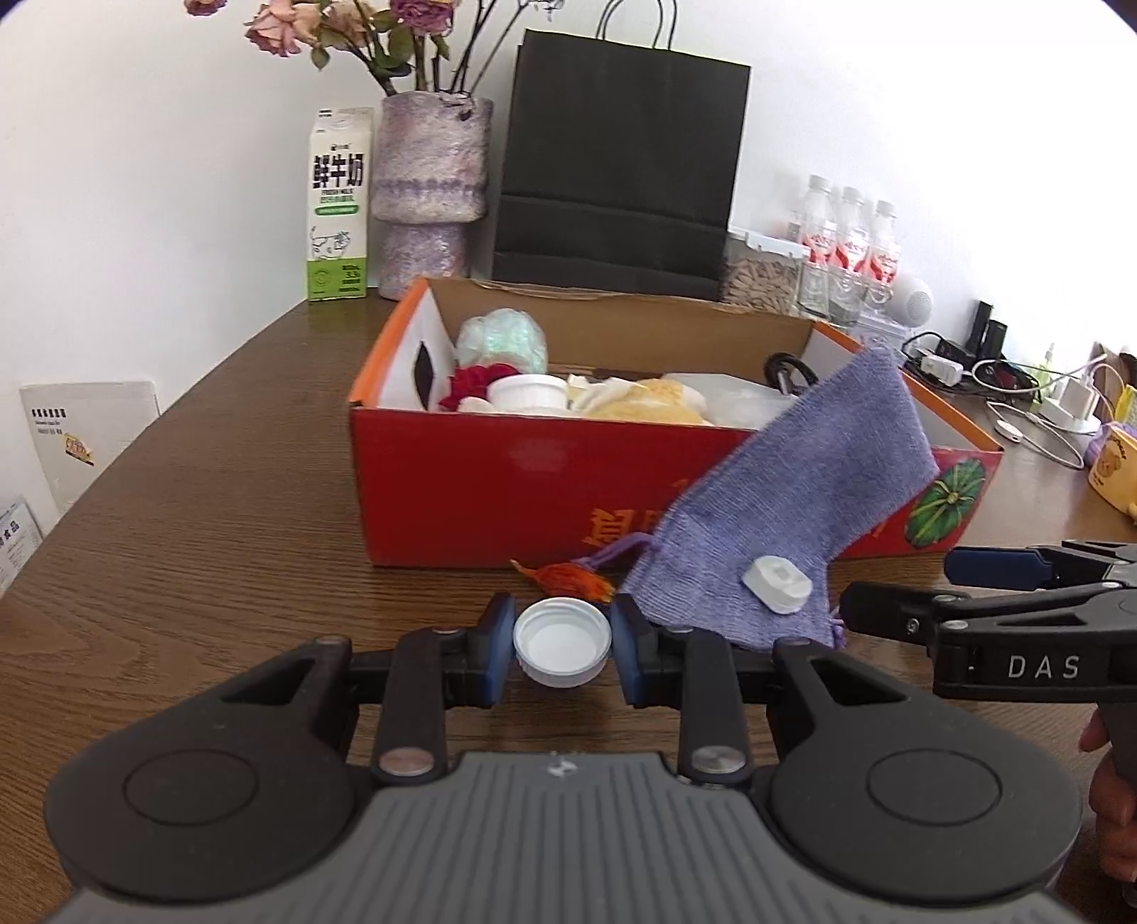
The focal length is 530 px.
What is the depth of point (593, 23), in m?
0.472
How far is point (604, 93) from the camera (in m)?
0.456
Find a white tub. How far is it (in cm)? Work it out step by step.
Location: (530, 391)
Endpoints: (487, 392), (567, 396)
Size in pixels = √((567 − 487)² + (396 − 392)²) = 80 px
True size ≈ 3.9 cm
Depth = focal length × true size ÷ size in pixels = 530 × 3.9 ÷ 80 = 25.8 cm
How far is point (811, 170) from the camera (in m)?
0.584
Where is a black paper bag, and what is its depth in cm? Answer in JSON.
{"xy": [619, 164], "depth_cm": 49.4}
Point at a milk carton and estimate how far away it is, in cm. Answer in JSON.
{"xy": [338, 207], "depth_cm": 50.1}
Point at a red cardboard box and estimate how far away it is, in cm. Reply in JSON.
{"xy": [498, 491], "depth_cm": 18.9}
